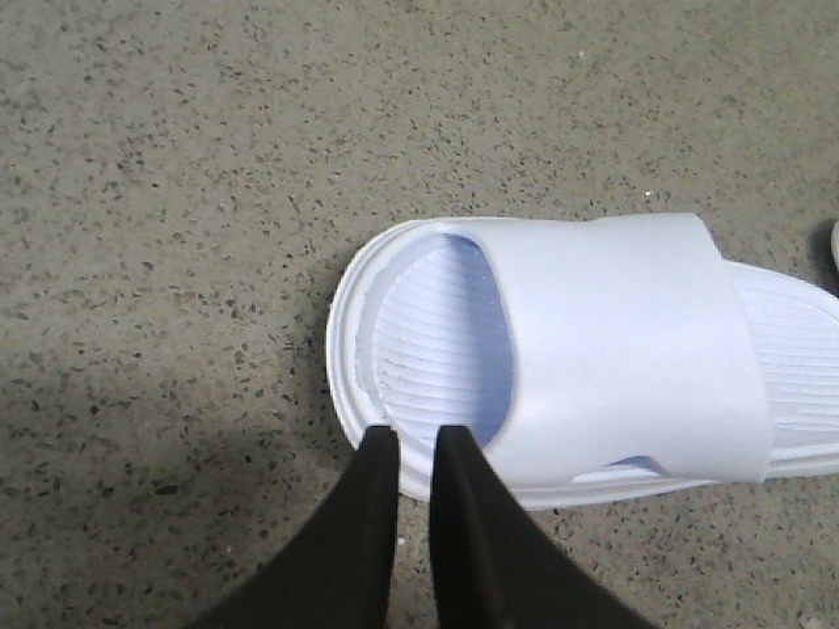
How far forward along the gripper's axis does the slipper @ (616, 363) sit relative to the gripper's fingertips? Approximately 6.7 cm
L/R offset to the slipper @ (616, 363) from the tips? 5.7 cm to the right
